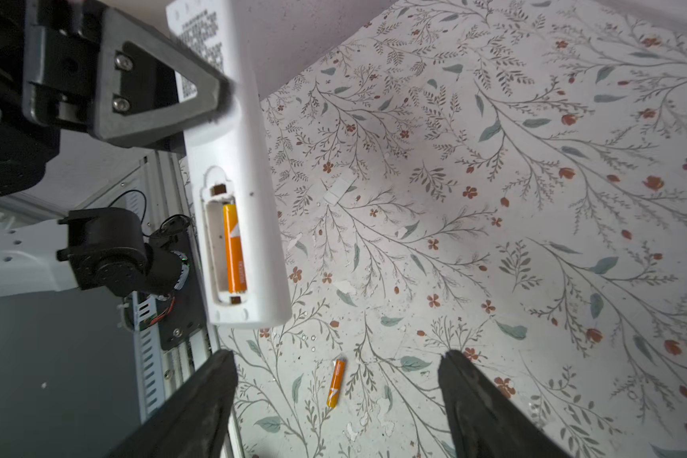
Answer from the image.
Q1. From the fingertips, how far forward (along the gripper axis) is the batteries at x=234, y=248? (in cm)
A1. ~5.7 cm

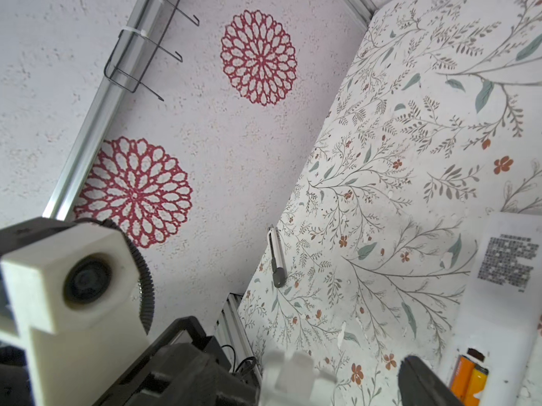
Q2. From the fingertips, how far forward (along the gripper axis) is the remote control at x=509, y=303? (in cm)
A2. ~8.1 cm

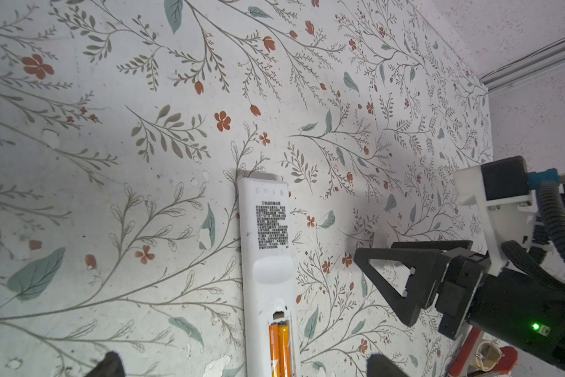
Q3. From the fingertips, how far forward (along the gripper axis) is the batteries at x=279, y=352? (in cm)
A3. ~8.4 cm

